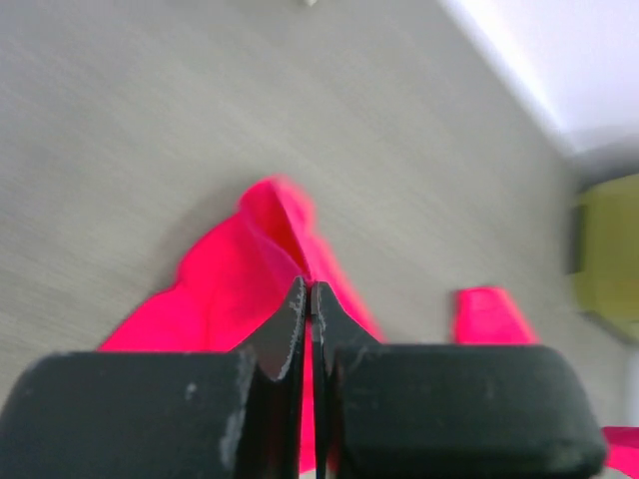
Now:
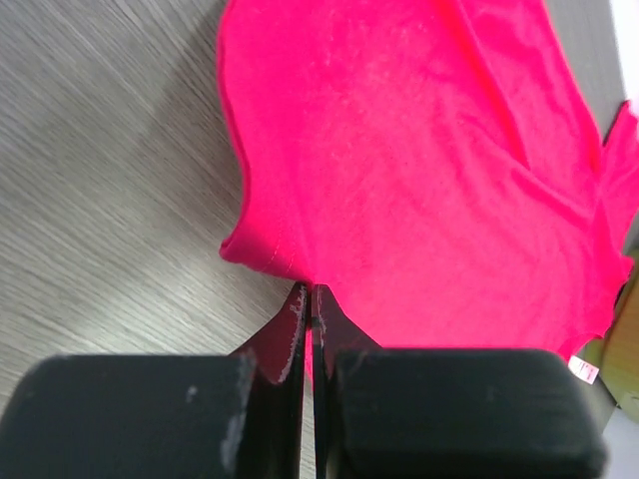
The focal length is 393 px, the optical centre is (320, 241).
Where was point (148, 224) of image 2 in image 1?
[123, 234]
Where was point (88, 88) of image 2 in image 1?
[59, 145]
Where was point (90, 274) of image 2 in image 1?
[86, 280]
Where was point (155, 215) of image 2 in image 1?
[127, 226]
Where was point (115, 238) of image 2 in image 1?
[100, 248]
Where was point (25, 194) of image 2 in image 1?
[27, 226]
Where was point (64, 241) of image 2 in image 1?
[62, 257]
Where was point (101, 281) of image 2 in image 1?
[96, 284]
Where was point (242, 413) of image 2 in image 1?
on the gripper
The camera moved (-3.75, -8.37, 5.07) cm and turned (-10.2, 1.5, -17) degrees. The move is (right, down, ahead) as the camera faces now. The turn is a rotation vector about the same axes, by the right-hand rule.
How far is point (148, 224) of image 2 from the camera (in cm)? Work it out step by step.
Match in image 1: (123, 234)
Lens distortion: small
Without the rotation = (123, 234) rotated by (10.2, -1.5, 17) degrees = (125, 101)
Disparity in y = 101 - 224 = -123 px
Pixels from centre = 101 - 241 = -140 px
Depth = (focal length * move down - pixels from centre * move ahead) / disparity = (393 * (-8.37) - (-140) * 5.07) / (-123) = (-3289.41 - (-709.8)) / (-123) = -2579.61 / (-123) = 21.0 cm
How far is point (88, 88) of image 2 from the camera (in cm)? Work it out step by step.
Match in image 1: (59, 145)
Lens distortion: small
Without the rotation = (59, 145) rotated by (10.2, -1.5, 17) degrees = (76, -19)
Disparity in y = -19 - 88 = -107 px
Pixels from centre = -19 - 241 = -260 px
Depth = (focal length * move down - pixels from centre * move ahead) / disparity = (393 * (-8.37) - (-260) * 5.07) / (-107) = (-3289.41 - (-1318.2)) / (-107) = -1971.21 / (-107) = 18.4 cm
